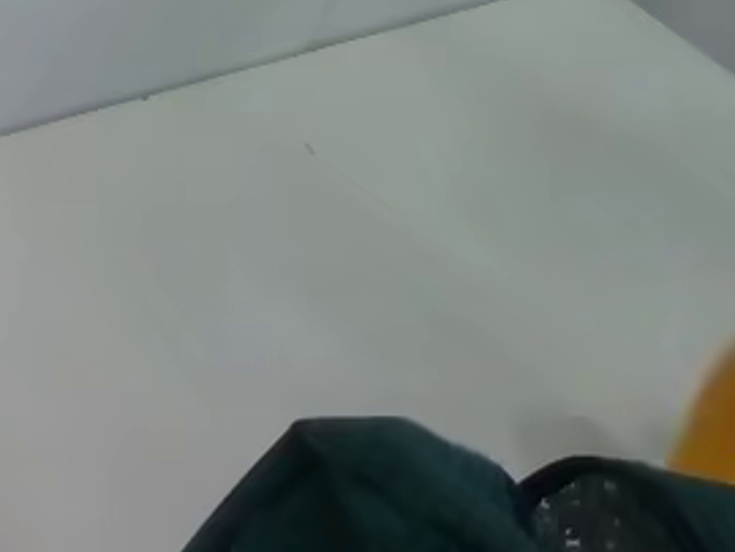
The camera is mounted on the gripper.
point (611, 66) depth estimate = 823 millimetres
point (673, 305) depth = 663 millimetres
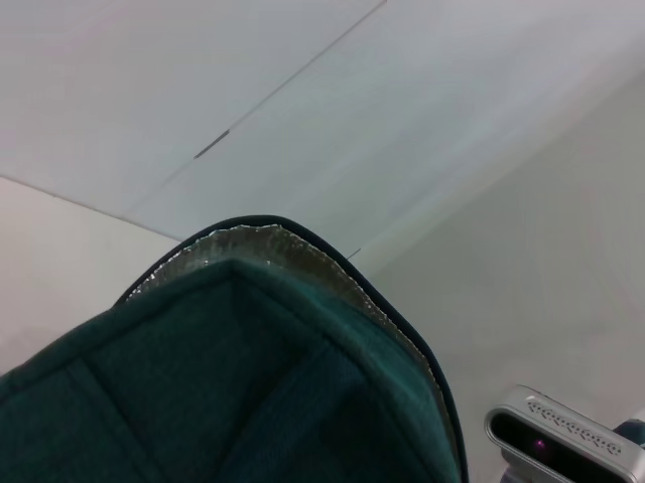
point (312, 227) depth estimate = 1045 millimetres
point (378, 275) depth = 1725 millimetres
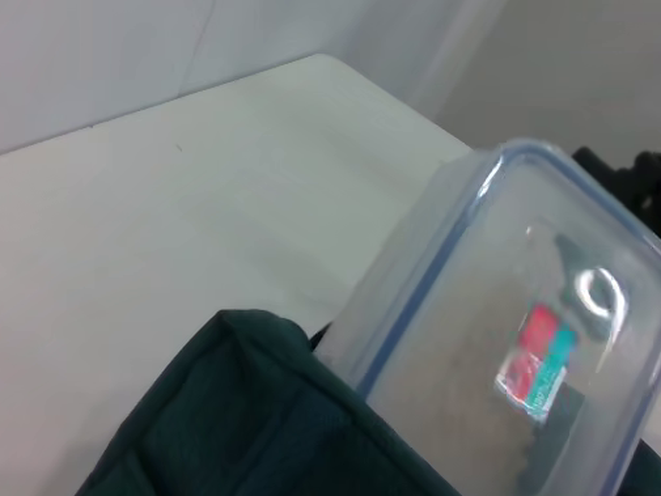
point (38, 185) depth estimate = 503 millimetres
point (364, 7) depth = 905 millimetres
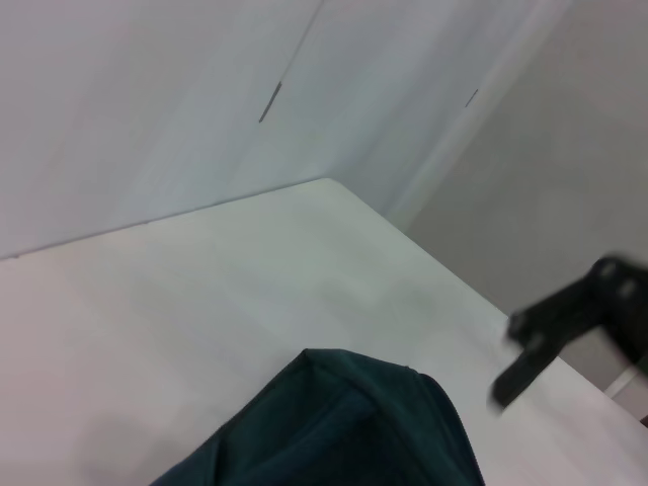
point (98, 213) depth estimate = 493 millimetres
point (578, 72) depth = 1496 millimetres
